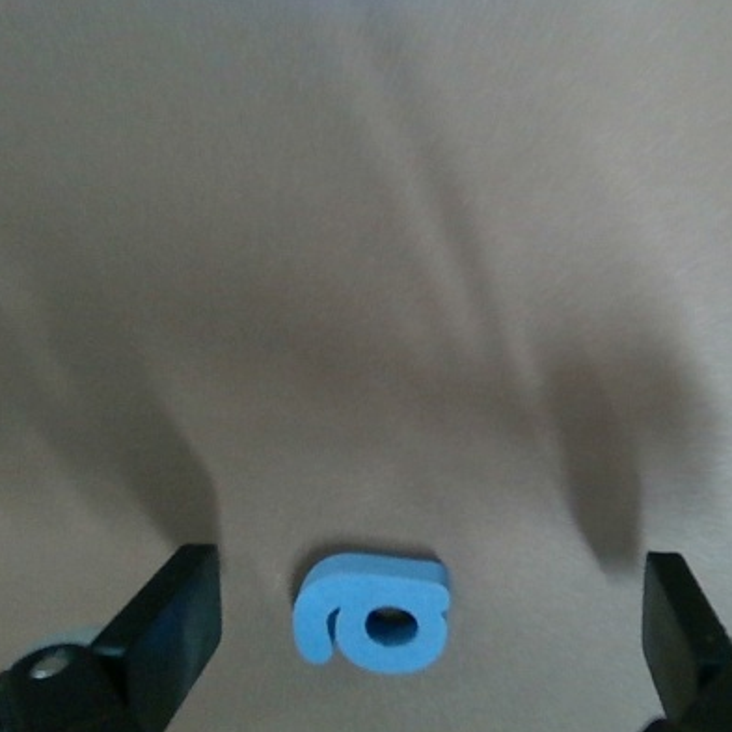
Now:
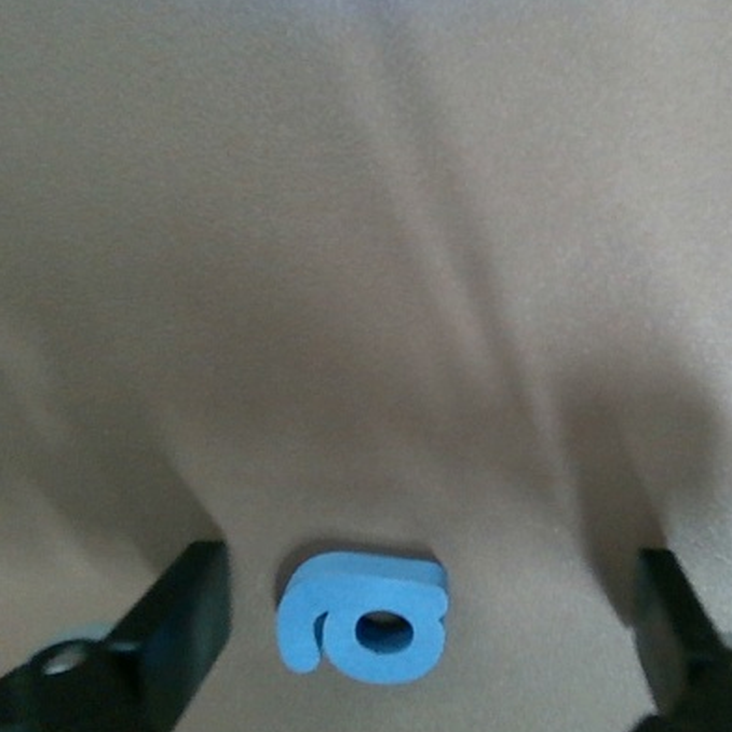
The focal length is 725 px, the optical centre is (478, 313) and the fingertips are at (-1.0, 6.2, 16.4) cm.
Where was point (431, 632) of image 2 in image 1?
[434, 626]
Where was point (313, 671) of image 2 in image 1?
[327, 663]
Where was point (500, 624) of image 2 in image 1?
[498, 619]
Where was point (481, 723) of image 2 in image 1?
[481, 710]
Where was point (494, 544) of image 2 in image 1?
[492, 544]
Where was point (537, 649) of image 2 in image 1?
[533, 641]
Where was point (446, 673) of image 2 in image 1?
[448, 664]
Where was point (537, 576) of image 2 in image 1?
[532, 574]
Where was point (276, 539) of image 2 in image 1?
[292, 540]
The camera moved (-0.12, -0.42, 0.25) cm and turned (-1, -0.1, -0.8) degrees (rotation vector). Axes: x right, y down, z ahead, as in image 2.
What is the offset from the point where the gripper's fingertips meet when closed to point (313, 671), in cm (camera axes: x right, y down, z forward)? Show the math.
Same point in image 1: (327, 663)
Lens distortion: small
Corrected for the turn = (327, 663) rotated by (1, 0.1, 0.8) degrees = (325, 645)
Disparity in y = 645 - 671 = -26 px
Pixels from centre = 645 - 313 = 332 px
Depth = (focal length * move down - pixels from centre * move ahead) / disparity = (725 * (-0.42) - 332 * 0.25) / (-26) = (-304.5 - 83) / (-26) = -387.5 / (-26) = 14.9 cm
Right of the camera = (x - centre x) * depth / focal length = (313 - 478) * 14.9 / 725 = -3.4 cm
Down from the camera = (y - centre y) * depth / focal length = (671 - 313) * 14.9 / 725 = 7.4 cm
From the fingertips = (right, down, depth) - fingertips = (-3.4, 7.4, 14.9) - (-1.0, 6.2, 16.4) = (-2.4, 1.2, -1.5) cm
Is that point where the fingertips would close? maybe
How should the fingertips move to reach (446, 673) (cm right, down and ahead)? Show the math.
Same point in image 1: (448, 664)
Lens distortion: small
Corrected for the turn = (448, 664) rotated by (1, 0.1, 0.8) degrees = (445, 648)
Disparity in y = 648 - 673 = -25 px
Pixels from centre = 648 - 313 = 335 px
Depth = (focal length * move down - pixels from centre * move ahead) / disparity = (725 * (-0.42) - 335 * 0.25) / (-25) = (-304.5 - 83.75) / (-25) = -388.25 / (-25) = 15.5 cm
Right of the camera = (x - centre x) * depth / focal length = (446 - 478) * 15.5 / 725 = -0.7 cm
Down from the camera = (y - centre y) * depth / focal length = (673 - 313) * 15.5 / 725 = 7.7 cm
From the fingertips = (right, down, depth) - fingertips = (-0.7, 7.7, 15.5) - (-1.0, 6.2, 16.4) = (0.3, 1.5, -0.9) cm
Is that point where the fingertips would close? maybe
